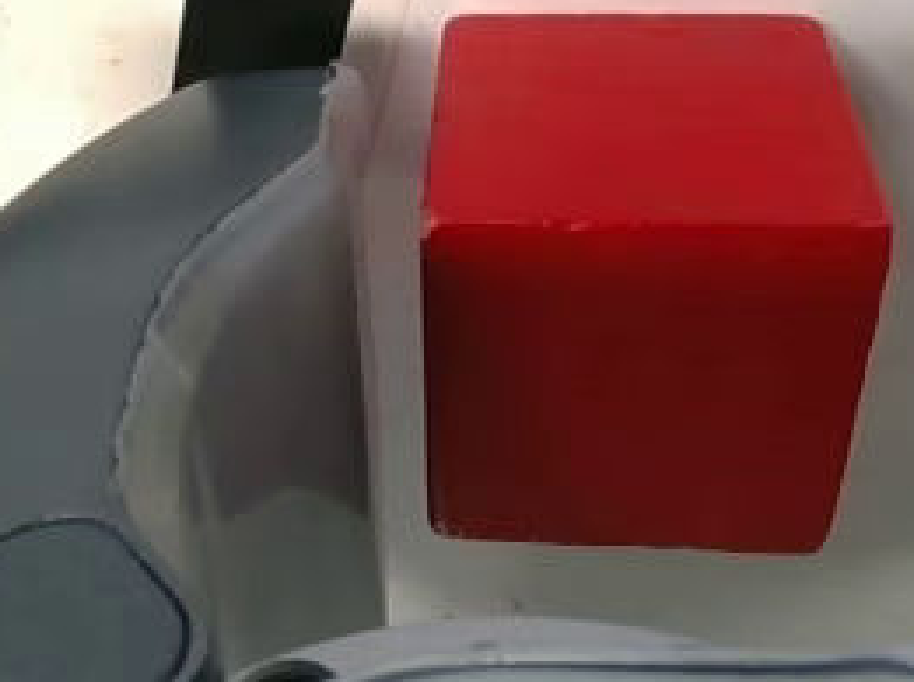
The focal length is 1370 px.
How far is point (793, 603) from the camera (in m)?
0.193
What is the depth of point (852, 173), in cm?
11.4
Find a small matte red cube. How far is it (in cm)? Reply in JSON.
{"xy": [653, 197], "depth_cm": 11.3}
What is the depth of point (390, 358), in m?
0.175
